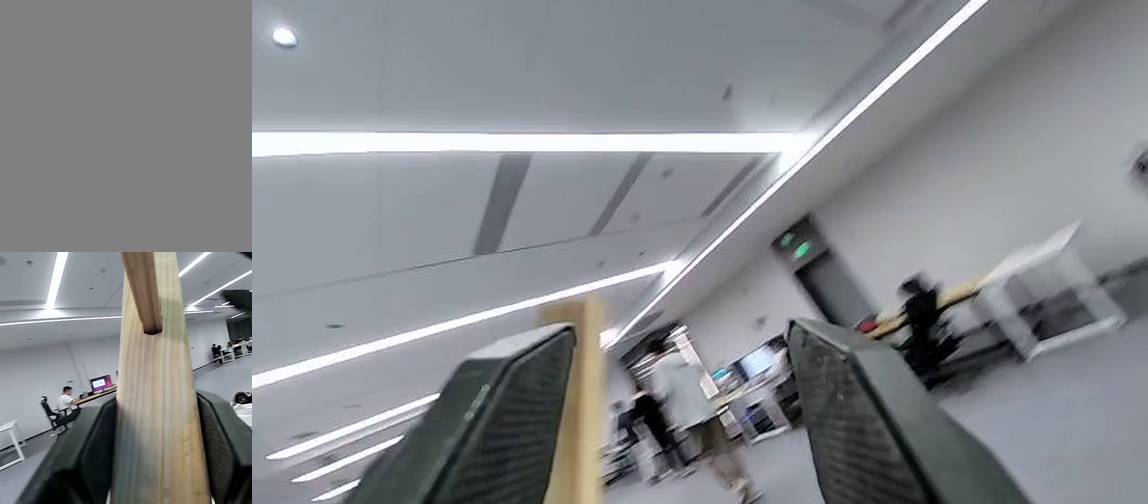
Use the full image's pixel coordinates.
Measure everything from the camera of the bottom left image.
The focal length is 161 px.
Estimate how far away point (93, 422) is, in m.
0.06
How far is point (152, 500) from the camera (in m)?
0.07
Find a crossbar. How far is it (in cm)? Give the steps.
Pixel: (144, 284)
Edges: (132, 294), (157, 289)
Size in the image = sqrt((157 - 132)^2 + (294 - 289)^2) = 25 px
Actual size: about 1.1 cm
Depth = focal length * actual size / size in the image = 161 * 1.1 / 25 = 7.1 cm
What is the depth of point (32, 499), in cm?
4.3
